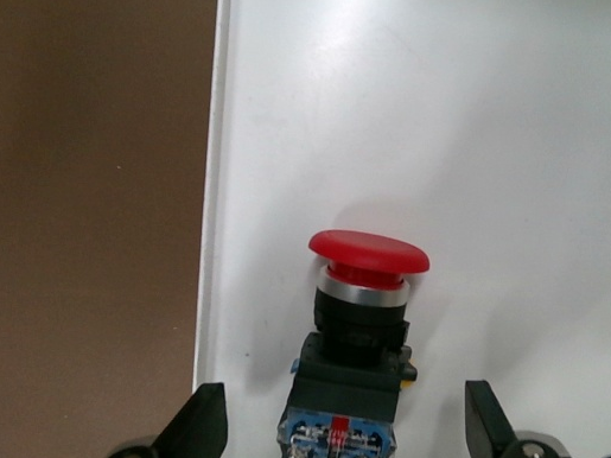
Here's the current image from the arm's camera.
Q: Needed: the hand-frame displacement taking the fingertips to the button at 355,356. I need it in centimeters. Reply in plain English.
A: Roughly 0.5 cm right, 2.3 cm up and 2.1 cm back.
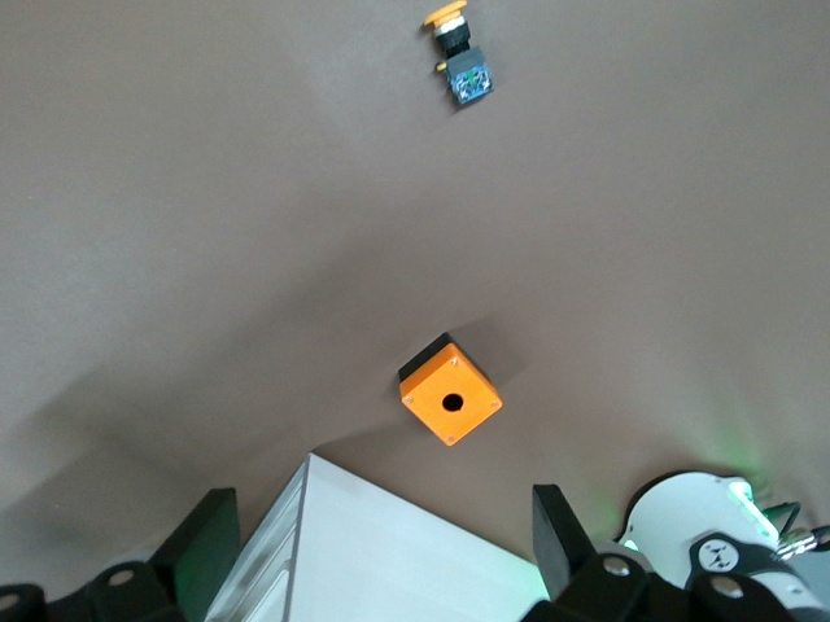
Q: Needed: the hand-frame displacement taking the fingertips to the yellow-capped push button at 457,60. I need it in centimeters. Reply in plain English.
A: Roughly 4.7 cm right, 24.3 cm up and 28.9 cm forward.
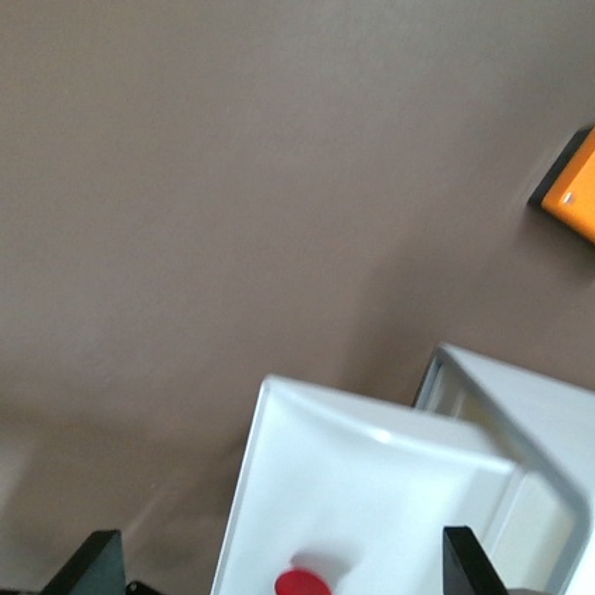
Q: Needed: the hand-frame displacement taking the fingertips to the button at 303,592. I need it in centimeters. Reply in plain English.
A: Roughly 0.3 cm right, 12.0 cm down and 16.5 cm forward.
